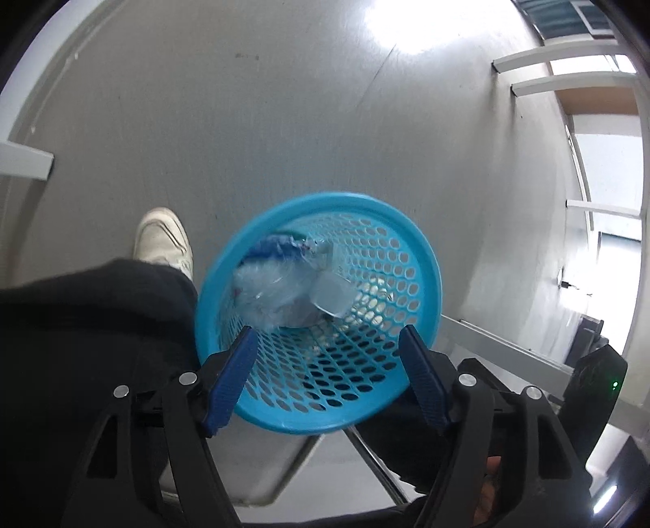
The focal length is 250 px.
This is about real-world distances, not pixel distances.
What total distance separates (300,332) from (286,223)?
0.888 feet

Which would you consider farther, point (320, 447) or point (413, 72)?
point (320, 447)

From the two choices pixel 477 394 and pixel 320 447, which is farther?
pixel 320 447

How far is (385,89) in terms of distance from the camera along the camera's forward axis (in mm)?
449

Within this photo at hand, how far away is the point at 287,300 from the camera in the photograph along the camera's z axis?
1.299ft

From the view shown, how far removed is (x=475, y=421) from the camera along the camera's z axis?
0.175 feet

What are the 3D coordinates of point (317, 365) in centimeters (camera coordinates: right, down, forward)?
(-1.5, 14.4, 35.7)

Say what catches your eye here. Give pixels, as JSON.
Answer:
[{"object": "blue mesh wastebasket", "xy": [422, 252]}]

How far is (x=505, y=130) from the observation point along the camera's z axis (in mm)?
640

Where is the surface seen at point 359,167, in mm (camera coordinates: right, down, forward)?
(62, -201, 464)

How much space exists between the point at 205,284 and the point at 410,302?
235 mm

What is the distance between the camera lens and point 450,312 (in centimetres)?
64.3

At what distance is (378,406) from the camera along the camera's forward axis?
26.9cm

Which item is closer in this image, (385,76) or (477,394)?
(477,394)

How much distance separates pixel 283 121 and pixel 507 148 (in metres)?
0.79

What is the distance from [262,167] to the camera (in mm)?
399

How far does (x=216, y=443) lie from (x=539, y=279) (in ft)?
4.86

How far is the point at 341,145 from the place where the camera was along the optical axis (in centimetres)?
44.3
